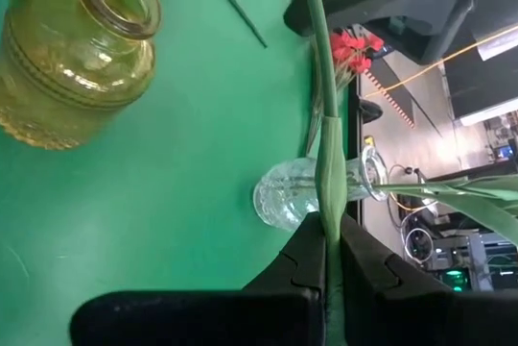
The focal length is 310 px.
> In this image, is the amber vase less than 3 inches from the tips of the fingers? (yes/no)
no
